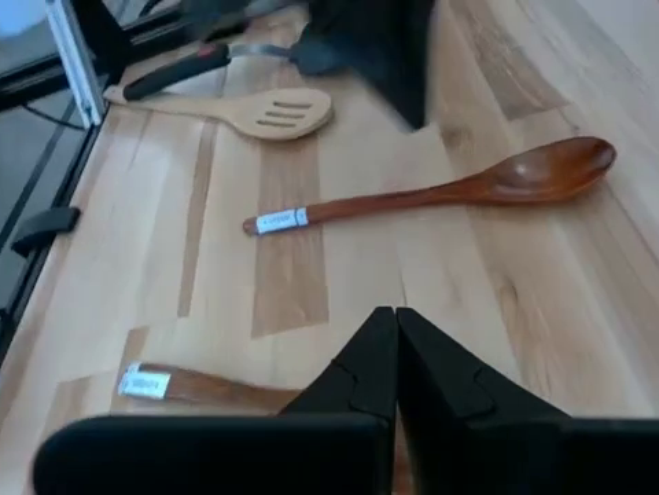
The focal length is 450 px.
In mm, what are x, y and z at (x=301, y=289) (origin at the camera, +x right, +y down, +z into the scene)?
(-16, 25, 263)

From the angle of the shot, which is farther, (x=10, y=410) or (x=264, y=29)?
(x=264, y=29)

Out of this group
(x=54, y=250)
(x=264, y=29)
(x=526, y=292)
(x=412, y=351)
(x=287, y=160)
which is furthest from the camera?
(x=264, y=29)

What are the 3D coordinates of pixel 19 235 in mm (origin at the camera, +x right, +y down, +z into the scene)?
(-259, -10, 386)

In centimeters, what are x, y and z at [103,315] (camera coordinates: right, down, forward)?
(-15.0, 4.5, 30.6)

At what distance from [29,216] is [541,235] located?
0.42 m

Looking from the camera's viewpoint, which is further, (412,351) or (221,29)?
(221,29)

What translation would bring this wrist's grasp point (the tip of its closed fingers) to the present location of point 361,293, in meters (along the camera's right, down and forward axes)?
(0.002, 0.007, 0.139)

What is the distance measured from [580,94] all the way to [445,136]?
90 millimetres

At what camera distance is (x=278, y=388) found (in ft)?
0.76

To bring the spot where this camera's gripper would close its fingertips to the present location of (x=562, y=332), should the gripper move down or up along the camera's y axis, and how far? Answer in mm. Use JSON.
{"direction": "down", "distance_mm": 20}

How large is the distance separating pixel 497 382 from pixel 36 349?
0.33 meters

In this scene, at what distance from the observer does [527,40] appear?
330 millimetres

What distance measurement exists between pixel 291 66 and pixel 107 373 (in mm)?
301

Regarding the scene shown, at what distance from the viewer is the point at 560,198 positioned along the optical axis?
23.3cm

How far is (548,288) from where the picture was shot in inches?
8.38

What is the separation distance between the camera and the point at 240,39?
1.617 ft

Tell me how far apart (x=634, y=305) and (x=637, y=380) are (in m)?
0.04

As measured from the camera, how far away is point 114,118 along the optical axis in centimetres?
47.1

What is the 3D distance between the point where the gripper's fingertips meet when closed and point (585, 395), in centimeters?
12.4

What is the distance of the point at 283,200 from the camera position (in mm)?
314

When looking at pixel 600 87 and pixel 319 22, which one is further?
pixel 600 87

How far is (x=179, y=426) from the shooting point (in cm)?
3.5

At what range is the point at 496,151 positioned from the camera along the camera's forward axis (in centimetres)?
27.5

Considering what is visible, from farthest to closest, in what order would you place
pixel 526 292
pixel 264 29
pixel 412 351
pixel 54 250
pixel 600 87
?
1. pixel 264 29
2. pixel 54 250
3. pixel 600 87
4. pixel 526 292
5. pixel 412 351

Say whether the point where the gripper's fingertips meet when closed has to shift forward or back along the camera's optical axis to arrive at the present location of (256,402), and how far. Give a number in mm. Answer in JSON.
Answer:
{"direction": "forward", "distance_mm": 109}

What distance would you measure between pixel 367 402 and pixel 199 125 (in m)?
0.39
